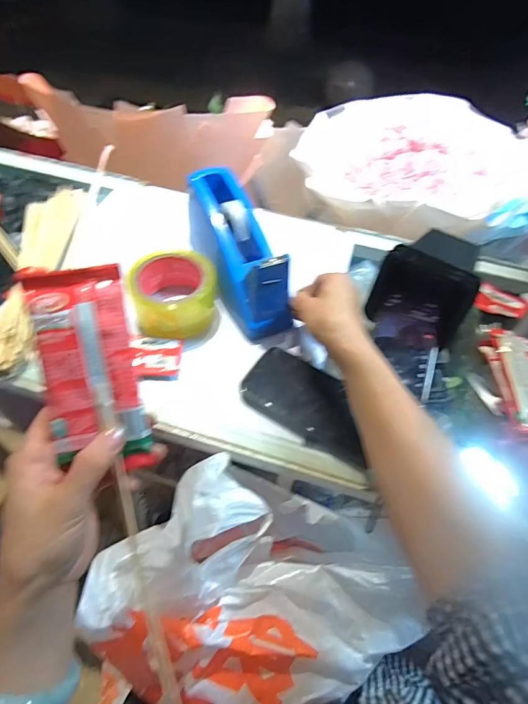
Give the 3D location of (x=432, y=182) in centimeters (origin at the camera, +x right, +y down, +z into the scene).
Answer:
(33.1, -33.4, 77.7)

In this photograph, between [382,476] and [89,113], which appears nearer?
[382,476]

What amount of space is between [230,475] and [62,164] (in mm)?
627

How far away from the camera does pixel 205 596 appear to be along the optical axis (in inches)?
15.15

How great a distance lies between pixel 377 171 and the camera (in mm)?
792

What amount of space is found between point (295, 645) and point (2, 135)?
1.560 meters

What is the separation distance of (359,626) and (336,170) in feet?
2.583

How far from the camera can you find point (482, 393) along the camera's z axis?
1.449 feet

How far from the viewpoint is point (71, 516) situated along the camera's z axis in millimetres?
240

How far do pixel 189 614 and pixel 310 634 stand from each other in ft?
0.400

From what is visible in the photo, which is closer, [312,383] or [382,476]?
[382,476]

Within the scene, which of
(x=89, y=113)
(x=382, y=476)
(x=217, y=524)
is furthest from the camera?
(x=89, y=113)

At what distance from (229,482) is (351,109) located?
0.908 m

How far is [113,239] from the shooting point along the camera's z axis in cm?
60.0

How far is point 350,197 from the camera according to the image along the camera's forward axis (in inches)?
29.06

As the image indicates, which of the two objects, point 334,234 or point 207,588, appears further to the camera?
point 334,234

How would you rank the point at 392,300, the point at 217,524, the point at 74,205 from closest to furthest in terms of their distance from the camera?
1. the point at 217,524
2. the point at 392,300
3. the point at 74,205

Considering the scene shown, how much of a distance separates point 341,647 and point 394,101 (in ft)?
3.536

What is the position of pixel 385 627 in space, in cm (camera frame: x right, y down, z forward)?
(12.1, 27.4, 39.3)

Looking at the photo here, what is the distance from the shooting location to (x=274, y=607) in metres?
0.400

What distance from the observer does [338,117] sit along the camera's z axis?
90.9 cm

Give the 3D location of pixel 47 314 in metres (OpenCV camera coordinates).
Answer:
(-0.136, -0.024, 0.249)

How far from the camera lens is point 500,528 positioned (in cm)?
26.8
